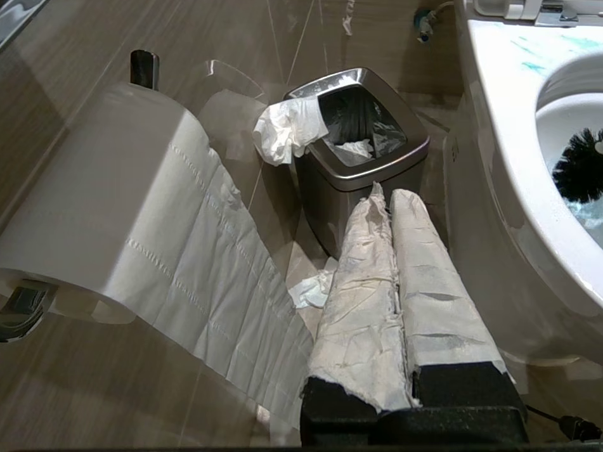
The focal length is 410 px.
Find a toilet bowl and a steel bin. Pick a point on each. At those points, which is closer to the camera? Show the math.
Toilet bowl: at (512, 153), depth ≈ 45.0 cm
Steel bin: at (361, 179), depth ≈ 60.3 cm
Comparison: 45.0 < 60.3
Closer: toilet bowl
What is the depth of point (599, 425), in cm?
70.3
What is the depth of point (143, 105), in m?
0.21
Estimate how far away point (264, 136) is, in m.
0.60
